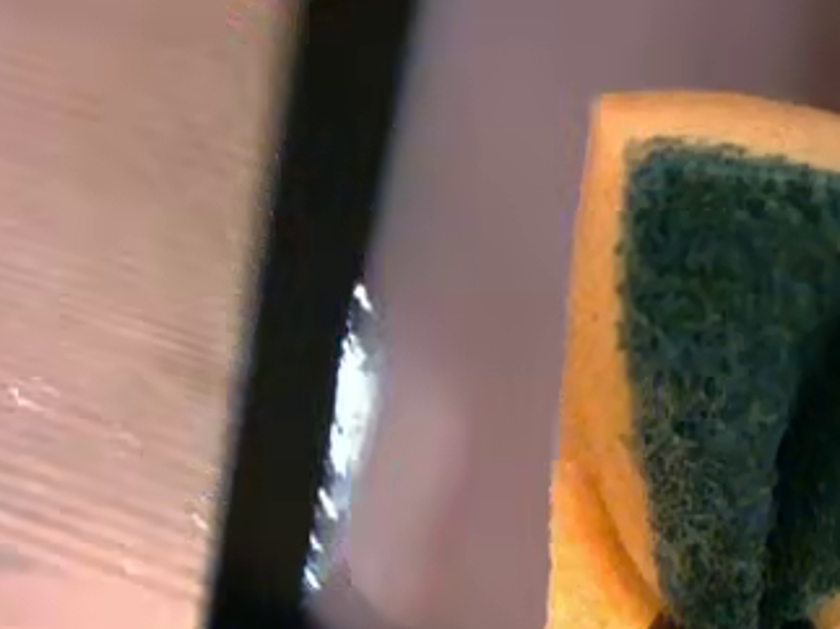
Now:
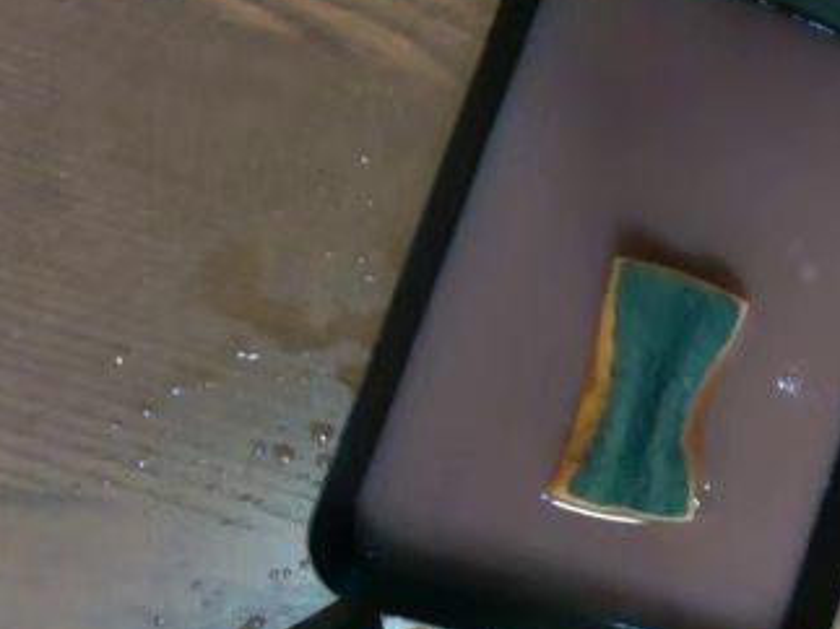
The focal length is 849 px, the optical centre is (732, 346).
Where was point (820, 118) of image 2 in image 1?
out of view
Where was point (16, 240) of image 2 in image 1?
out of view
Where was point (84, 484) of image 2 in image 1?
[31, 551]
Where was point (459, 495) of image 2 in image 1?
[442, 601]
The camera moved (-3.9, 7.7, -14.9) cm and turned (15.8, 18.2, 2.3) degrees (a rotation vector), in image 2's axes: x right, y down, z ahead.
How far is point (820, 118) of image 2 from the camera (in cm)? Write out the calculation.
In image 1: out of view, so can't triangulate
Depth by eye ≈ 35.0 cm
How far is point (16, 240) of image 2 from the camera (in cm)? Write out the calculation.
In image 1: out of view, so can't triangulate
Depth by eye ≈ 29.0 cm
